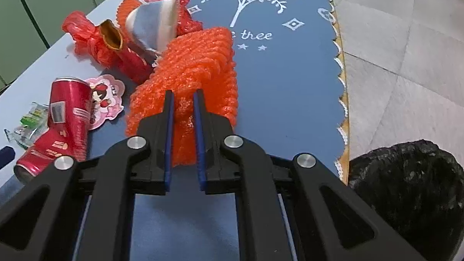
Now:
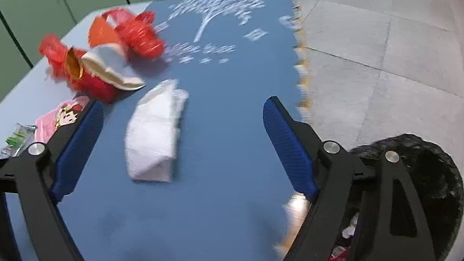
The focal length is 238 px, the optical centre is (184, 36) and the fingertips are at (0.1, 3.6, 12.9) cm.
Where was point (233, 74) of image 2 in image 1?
[272, 62]
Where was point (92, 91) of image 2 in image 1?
[124, 69]
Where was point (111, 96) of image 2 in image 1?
[145, 74]
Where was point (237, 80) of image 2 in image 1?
[277, 68]
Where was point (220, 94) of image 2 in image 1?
[260, 81]
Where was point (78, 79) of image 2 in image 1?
[118, 50]
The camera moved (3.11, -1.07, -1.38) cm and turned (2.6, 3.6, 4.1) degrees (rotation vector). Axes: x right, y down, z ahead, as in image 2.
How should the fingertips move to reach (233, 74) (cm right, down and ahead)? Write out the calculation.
In image 1: (272, 62)
Lens distortion: too large to triangulate
Estimated depth ≈ 29.4 cm
Right of the camera ≈ 6.3 cm
Down from the camera ≈ 4.8 cm
From the fingertips = (right, down, depth) - fingertips = (6.3, 4.8, 29.4) - (0.1, 3.6, 12.9) = (6.2, 1.2, 16.5) cm
Between the fingers? no
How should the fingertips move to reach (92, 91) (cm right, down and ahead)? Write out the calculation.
In image 1: (124, 69)
Lens distortion: too large to triangulate
Estimated depth ≈ 29.2 cm
Right of the camera ≈ -12.1 cm
Down from the camera ≈ 7.3 cm
From the fingertips = (right, down, depth) - fingertips = (-12.1, 7.3, 29.2) - (0.1, 3.6, 12.9) = (-12.2, 3.7, 16.3) cm
Between the fingers? no
